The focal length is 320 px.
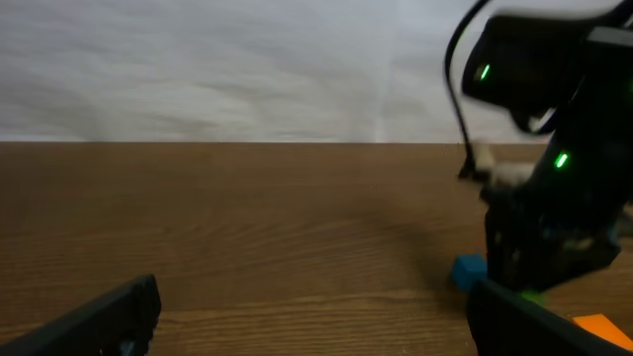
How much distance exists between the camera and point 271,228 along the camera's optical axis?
40.7 cm

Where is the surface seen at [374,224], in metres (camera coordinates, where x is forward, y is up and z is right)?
(0.431, -0.062, 0.087)

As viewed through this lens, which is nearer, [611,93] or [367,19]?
[611,93]

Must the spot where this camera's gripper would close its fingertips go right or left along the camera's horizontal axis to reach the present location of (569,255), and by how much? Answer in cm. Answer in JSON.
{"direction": "right", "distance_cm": 17.5}

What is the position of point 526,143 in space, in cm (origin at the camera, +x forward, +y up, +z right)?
(75.1, 8.2, 51.3)

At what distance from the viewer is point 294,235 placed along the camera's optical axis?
1.308 ft

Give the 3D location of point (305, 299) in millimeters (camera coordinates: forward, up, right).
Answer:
(316, -119, -4)

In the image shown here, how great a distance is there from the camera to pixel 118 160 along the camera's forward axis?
53.8cm

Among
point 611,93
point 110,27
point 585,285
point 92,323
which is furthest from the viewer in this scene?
point 110,27

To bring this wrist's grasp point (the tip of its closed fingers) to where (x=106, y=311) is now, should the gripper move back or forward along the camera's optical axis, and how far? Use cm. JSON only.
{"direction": "back", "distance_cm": 2.1}

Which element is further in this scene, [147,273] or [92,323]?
[147,273]

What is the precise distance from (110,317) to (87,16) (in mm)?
594

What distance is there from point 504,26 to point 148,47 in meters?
0.526

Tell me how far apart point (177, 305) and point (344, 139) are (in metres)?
0.470

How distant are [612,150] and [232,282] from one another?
0.320 m

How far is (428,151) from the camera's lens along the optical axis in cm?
66.7

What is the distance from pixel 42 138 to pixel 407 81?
0.696 meters

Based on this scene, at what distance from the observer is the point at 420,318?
11.96 inches

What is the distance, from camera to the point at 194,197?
0.460 meters

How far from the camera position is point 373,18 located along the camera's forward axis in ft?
1.853

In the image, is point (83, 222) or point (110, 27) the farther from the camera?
point (110, 27)

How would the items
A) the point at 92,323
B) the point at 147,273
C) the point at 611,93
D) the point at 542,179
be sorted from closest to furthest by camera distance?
the point at 92,323 → the point at 611,93 → the point at 542,179 → the point at 147,273

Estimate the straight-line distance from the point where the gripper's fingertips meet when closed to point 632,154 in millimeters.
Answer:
218

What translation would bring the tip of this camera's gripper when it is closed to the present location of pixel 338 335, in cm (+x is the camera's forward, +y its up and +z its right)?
(18.7, -10.4, 2.6)

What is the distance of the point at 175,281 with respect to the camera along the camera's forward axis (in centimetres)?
32.5

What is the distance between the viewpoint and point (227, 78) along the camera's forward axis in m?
0.579

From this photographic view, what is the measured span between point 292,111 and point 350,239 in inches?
12.57
